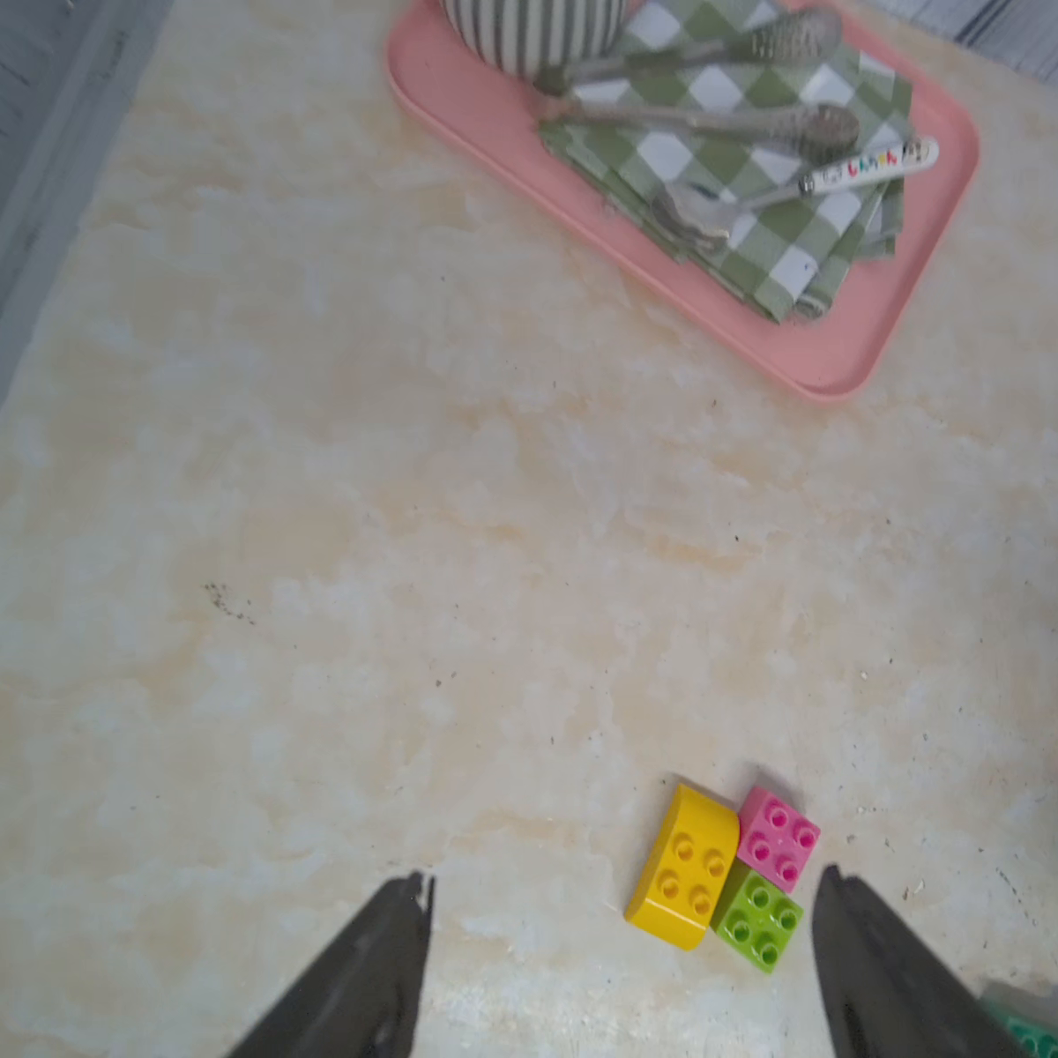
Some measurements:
Which half of the picture would contain the pink brick at (778,835), right or left, after a flip that keeps the left and right edges where they are?
right

If the pink brick at (778,835) were pushed a little toward the left edge of the frame, would it get farther from the centre?
no

